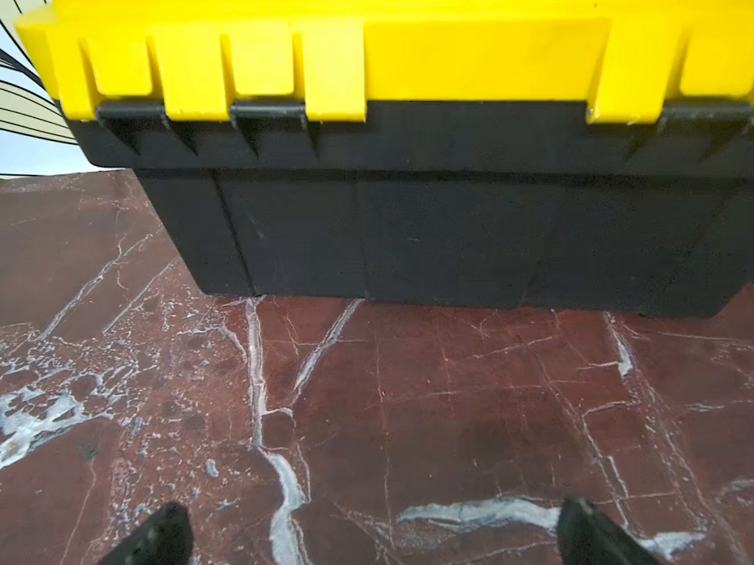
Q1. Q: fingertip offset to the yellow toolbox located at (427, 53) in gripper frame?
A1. right 1.7 cm, up 10.0 cm, forward 9.3 cm

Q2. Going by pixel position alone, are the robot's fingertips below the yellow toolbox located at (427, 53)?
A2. yes

